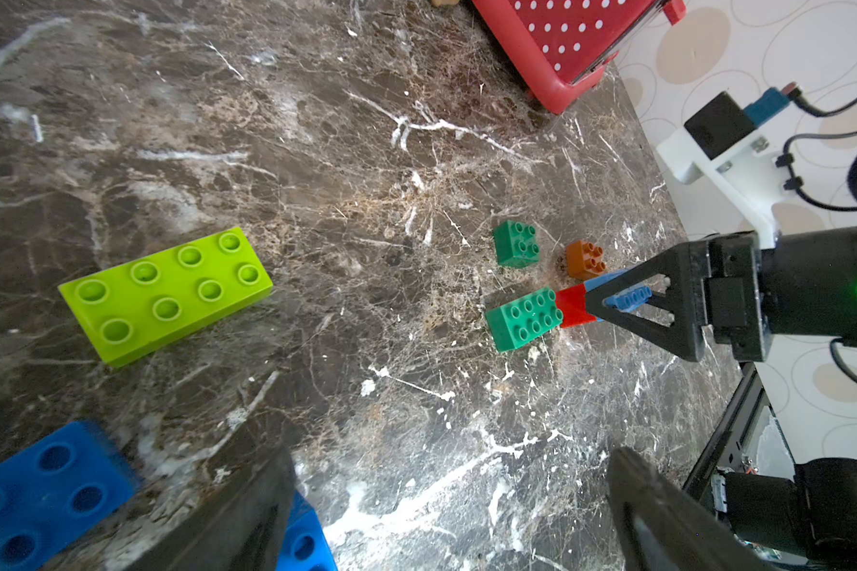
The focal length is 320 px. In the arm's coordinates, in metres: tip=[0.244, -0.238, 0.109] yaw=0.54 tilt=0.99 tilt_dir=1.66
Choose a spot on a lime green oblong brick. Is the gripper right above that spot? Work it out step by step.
Lime green oblong brick: pixel (163, 293)
Going straight down, the gripper lands at: (341, 445)
Gap right in the image ≈ -0.087 m
Gap up in the image ≈ 0.057 m
Image right, in the arm's axes = (cos(yaw), sin(yaw)) = (cos(0.54), sin(0.54)) = (0.858, 0.514)
Image up, in the arm's axes = (-sin(yaw), cos(yaw)) = (-0.514, 0.858)
Move = gap right × image right + gap up × image up = -0.087 × (0.858, 0.514) + 0.057 × (-0.514, 0.858) = (-0.104, 0.004) m
Goal = tip + move = (0.244, -0.238) + (-0.104, 0.004) = (0.140, -0.234) m
Length of the move = √((-0.104)² + 0.004²) = 0.104 m
Lined up (within 0.02 m)? 0.104 ≥ 0.02, so no
